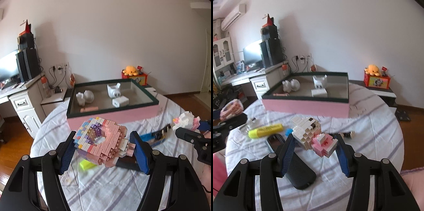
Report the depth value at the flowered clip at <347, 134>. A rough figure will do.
8 inches
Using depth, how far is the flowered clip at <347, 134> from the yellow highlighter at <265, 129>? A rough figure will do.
8 inches
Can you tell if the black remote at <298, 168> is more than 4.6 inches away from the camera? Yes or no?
Yes
